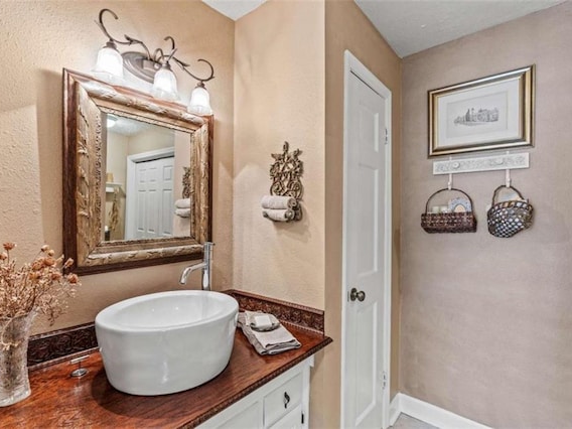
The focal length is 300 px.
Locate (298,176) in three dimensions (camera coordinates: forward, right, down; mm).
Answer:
(1402, 58, -177)

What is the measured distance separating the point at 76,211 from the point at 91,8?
800 mm

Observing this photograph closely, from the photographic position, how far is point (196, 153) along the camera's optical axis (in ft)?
4.99

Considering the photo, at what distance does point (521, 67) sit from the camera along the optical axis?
1.69 m

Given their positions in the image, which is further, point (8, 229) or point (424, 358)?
point (424, 358)

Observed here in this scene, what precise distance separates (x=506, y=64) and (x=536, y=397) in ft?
6.13

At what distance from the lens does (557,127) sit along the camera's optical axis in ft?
5.21

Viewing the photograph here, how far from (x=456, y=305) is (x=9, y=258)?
2.23m

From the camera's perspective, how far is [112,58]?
1.11 meters

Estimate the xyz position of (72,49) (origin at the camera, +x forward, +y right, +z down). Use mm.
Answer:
(1118, -805, -619)

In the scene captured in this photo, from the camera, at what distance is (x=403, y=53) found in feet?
6.75

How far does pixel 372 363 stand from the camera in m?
1.78

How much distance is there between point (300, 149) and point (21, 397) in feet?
4.24

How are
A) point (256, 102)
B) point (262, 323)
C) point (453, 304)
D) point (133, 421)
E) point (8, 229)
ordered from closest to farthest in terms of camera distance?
1. point (133, 421)
2. point (8, 229)
3. point (262, 323)
4. point (256, 102)
5. point (453, 304)

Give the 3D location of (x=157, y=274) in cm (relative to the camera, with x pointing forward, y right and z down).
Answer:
(138, -60, 28)

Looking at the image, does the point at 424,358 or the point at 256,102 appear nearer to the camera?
the point at 256,102

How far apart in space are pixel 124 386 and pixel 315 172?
104 centimetres

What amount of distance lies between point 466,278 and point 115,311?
1897 mm

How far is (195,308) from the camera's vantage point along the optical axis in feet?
4.23

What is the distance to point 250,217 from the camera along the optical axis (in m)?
1.62

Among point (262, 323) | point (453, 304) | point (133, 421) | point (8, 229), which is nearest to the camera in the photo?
point (133, 421)

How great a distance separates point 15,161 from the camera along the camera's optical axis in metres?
1.00
